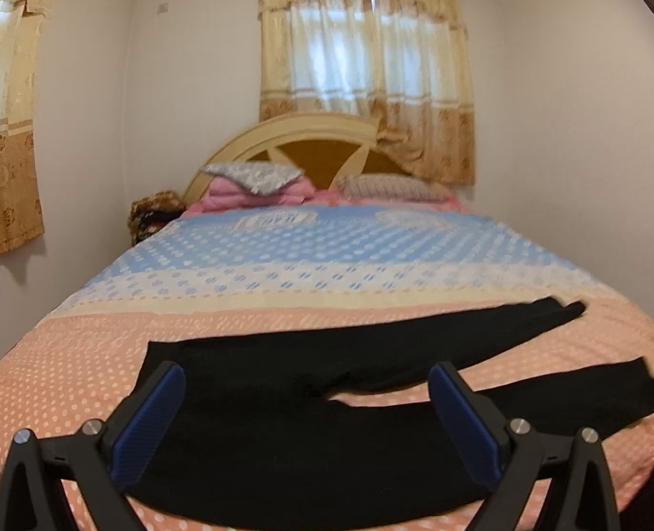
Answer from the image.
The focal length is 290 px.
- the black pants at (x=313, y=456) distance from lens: 22.9cm
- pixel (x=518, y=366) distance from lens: 32.9cm
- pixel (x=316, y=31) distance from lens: 151.6cm
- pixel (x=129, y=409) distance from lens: 6.5cm
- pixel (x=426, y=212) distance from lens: 131.1cm
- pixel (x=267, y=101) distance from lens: 168.2cm
